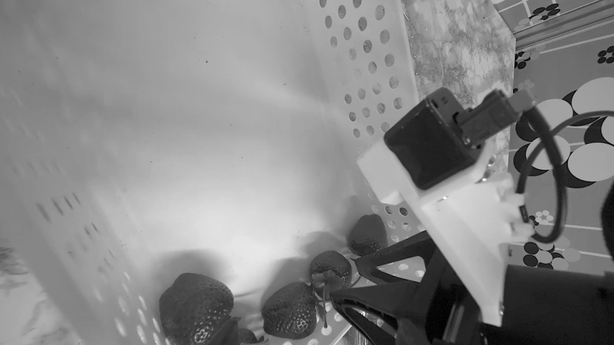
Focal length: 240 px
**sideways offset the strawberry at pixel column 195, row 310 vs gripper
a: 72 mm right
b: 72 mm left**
b

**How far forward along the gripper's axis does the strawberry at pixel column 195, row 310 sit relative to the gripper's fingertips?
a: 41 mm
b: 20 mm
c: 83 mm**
a

